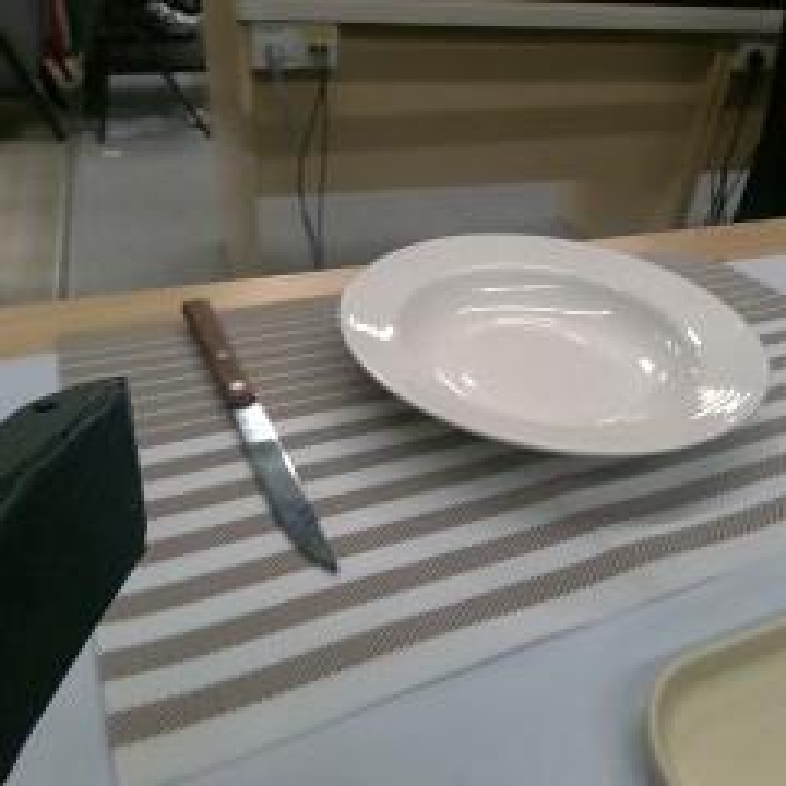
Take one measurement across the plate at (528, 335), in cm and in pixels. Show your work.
Physical span ~ 20.6 cm
Edge pixels: (341, 302), (765, 387)
Apparent span = sqrt((765 - 341)**2 + (387 - 302)**2) = 432 px
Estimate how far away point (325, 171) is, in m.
1.56
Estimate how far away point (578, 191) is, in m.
1.89
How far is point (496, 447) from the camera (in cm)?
33.0
